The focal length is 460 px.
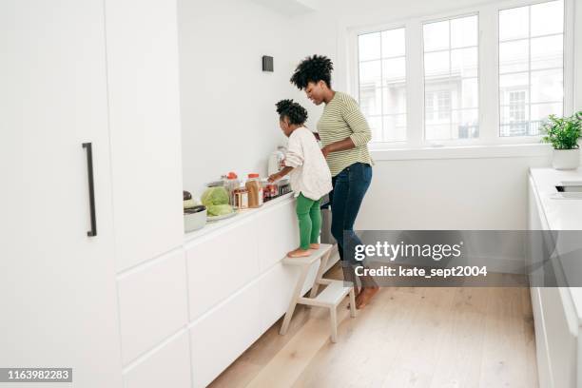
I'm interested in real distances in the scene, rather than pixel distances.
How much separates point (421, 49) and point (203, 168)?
201cm

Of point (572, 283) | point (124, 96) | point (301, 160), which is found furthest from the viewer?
point (301, 160)

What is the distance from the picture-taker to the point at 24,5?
1.15m

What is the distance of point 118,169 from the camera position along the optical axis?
4.83 feet

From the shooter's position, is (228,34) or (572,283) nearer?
(572,283)

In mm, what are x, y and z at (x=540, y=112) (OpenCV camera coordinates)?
(1809, -589, 3316)

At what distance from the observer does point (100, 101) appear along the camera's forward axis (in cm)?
139

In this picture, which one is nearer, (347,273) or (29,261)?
(29,261)

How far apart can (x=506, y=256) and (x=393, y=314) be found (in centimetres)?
124

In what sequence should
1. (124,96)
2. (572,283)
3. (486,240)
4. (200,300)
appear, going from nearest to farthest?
1. (572,283)
2. (124,96)
3. (200,300)
4. (486,240)

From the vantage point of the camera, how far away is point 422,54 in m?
3.60

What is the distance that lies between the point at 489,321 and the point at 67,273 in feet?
7.58

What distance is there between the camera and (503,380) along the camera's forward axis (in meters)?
2.04

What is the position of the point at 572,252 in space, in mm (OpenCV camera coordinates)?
(743, 155, 1209)

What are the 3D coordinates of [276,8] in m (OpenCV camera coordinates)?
(-0.12, -1.48, 3.65)

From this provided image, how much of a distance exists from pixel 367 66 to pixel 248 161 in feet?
4.59

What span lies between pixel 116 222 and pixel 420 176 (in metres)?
2.68

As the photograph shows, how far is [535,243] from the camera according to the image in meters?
2.12

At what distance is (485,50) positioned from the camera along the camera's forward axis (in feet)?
11.1

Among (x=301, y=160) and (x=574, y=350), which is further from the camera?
(x=301, y=160)

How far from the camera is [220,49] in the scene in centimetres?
296

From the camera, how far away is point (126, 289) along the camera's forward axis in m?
1.52

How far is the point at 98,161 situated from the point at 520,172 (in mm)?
2938
